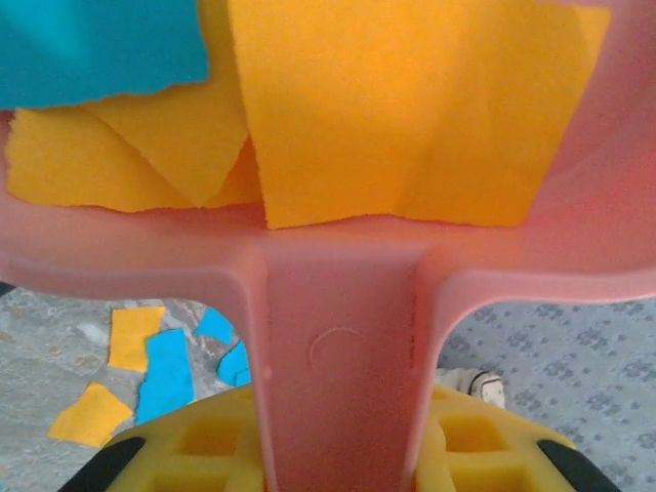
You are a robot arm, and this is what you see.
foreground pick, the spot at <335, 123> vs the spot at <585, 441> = The spot at <335, 123>
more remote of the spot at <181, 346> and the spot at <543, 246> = The spot at <181, 346>
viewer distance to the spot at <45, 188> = 3 inches
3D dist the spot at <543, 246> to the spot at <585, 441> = 34 inches
